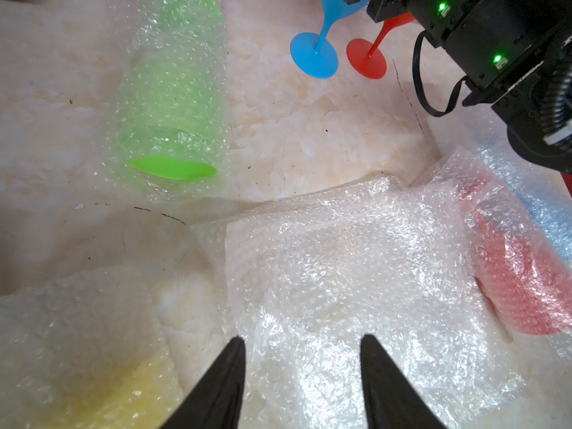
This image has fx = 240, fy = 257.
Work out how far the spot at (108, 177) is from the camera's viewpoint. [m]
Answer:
0.235 m.
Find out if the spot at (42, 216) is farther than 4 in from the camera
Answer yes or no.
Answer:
Yes
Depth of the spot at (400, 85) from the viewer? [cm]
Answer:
Looks like 38.6 cm.
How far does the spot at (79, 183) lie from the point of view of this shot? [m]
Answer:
0.227 m from the camera.
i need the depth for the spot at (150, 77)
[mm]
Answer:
That's 189 mm.
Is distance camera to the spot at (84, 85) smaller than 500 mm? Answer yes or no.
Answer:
Yes
